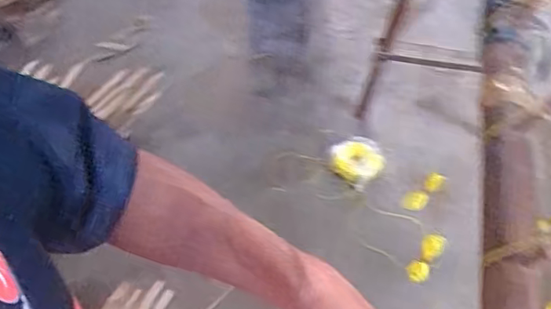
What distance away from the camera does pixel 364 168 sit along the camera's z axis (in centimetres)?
154.2

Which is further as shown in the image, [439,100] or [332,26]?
[332,26]

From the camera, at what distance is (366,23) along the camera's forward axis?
1961 mm

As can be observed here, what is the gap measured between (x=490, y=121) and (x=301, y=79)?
118.9 cm

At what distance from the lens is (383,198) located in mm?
1496

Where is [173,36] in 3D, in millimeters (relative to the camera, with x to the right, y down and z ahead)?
(-344, -397, 1893)

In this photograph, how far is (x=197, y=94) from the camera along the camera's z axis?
1.75 meters

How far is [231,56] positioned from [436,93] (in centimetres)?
64.4

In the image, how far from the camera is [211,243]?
0.36 meters

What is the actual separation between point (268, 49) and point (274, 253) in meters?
1.47

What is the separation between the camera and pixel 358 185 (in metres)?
1.53

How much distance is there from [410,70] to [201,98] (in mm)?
645

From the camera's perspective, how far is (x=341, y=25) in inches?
75.68

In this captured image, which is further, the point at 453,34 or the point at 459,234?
the point at 453,34

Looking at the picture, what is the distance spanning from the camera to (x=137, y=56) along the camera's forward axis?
176.9cm

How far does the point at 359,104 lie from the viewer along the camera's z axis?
1714 millimetres

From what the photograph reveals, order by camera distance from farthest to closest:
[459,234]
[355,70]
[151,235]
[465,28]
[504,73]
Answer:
[465,28] > [355,70] > [459,234] > [504,73] > [151,235]

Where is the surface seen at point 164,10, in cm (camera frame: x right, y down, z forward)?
(-38.4, -49.8, 194.9)

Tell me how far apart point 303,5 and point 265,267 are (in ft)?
4.82

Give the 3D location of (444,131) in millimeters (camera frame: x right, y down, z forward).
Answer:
(496, -68, 1655)

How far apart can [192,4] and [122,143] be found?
1607 millimetres

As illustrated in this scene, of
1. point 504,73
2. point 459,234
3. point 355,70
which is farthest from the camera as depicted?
point 355,70

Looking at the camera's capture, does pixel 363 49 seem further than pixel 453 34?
No
